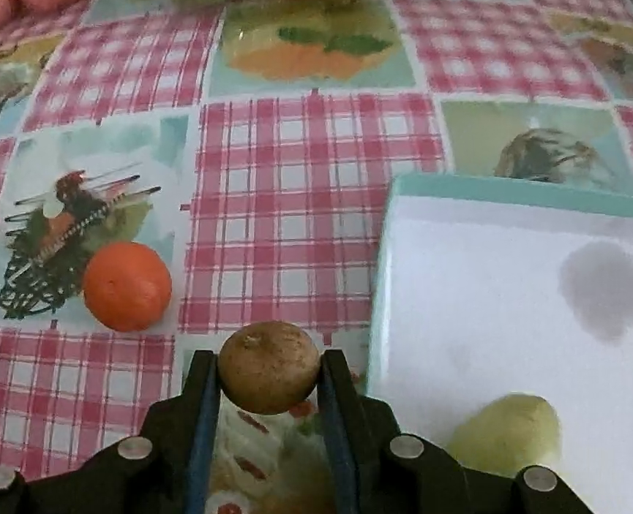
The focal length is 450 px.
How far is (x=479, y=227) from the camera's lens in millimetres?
191

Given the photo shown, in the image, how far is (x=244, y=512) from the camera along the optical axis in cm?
14.4

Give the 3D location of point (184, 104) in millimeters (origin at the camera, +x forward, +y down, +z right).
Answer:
(229, -84, -71)

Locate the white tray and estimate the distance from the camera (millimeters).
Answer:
(596, 215), 178 millimeters

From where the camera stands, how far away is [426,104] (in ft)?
0.724

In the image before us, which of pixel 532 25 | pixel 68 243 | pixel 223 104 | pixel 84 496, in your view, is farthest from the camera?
pixel 532 25

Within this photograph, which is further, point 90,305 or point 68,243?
point 68,243

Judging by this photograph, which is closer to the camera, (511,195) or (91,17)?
(511,195)

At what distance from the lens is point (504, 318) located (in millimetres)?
174

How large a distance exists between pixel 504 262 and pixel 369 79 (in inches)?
4.74

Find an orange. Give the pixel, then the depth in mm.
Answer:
[127,286], 158 mm

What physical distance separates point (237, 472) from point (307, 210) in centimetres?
11.5

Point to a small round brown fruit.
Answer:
(268, 366)

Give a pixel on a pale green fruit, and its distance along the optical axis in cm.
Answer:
[515,431], 12.1 cm

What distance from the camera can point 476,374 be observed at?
0.164m

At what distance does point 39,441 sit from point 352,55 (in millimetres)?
257

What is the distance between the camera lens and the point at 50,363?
16.9 centimetres

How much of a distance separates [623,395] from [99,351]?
0.228 m

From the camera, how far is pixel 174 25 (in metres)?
0.271

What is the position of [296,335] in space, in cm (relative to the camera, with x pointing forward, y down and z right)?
(11.1, 2.0, -0.5)

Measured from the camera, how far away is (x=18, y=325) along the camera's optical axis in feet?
0.580
